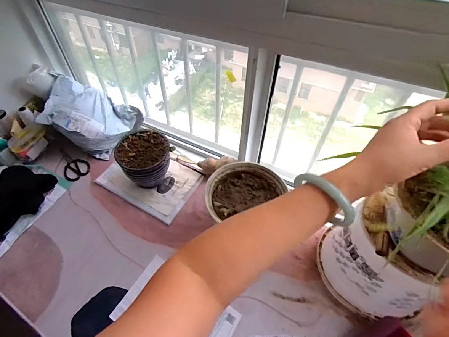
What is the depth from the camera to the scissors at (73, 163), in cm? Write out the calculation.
Edge pixels: (60, 148), (88, 173)
Physical size across the view ≈ 15.2 cm
Apparent size = √((88 − 60)² + (173 − 148)²) = 38 px
Focal length ≈ 270 px
Depth = focal length × physical size ÷ apparent size = 270 × 15.2 ÷ 38 = 108.0 cm
